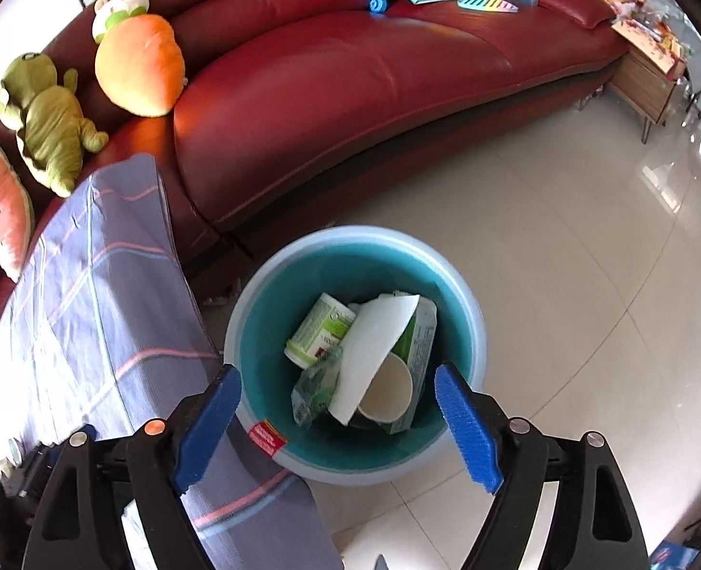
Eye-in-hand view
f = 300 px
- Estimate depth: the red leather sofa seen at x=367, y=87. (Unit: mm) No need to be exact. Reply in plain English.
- The camera is 418 millimetres from the red leather sofa seen at x=367, y=87.
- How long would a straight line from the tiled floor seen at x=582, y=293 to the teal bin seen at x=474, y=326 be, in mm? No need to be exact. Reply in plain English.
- My estimate is 653 millimetres.
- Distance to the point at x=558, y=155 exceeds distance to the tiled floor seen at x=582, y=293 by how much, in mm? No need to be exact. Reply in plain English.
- The gap is 170 millimetres.
